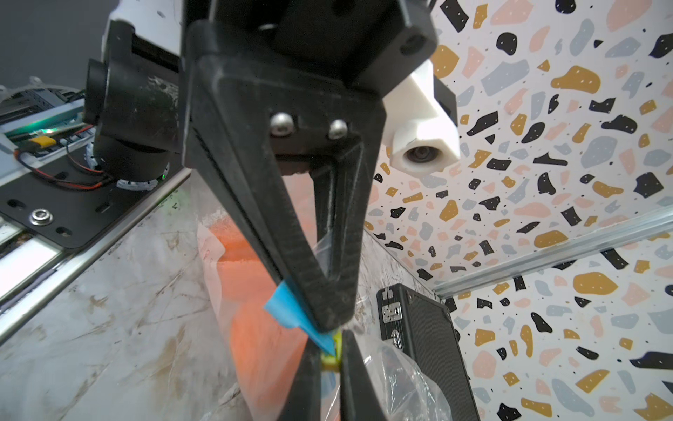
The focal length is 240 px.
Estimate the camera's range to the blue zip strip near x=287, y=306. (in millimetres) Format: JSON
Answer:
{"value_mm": 84}
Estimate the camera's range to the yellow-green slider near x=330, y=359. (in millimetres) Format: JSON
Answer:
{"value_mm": 85}
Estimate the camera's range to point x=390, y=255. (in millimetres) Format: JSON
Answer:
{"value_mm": 627}
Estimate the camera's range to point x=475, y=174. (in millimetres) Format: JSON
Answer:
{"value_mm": 539}
